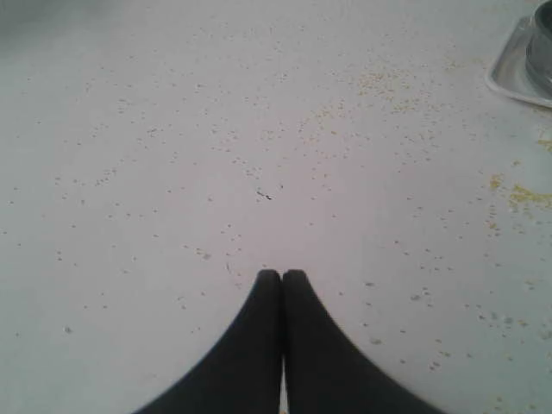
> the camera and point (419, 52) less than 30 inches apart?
yes
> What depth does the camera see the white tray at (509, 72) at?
435 millimetres
